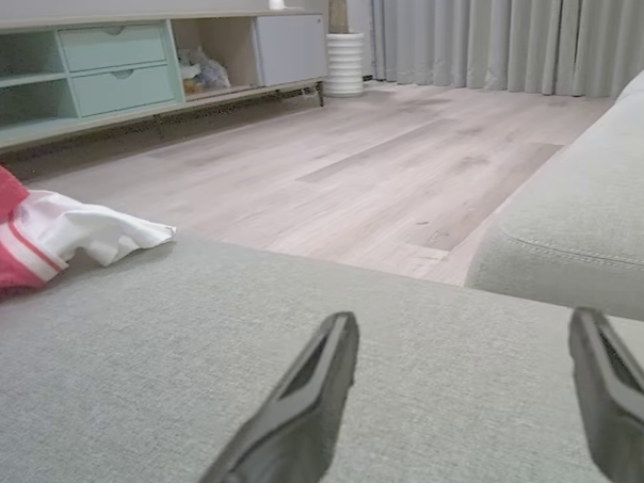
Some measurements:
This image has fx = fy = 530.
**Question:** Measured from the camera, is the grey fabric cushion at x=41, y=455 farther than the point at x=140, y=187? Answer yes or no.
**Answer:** no

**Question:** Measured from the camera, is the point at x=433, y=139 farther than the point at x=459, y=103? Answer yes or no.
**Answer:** no

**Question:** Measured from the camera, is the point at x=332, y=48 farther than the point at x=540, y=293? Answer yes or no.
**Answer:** yes

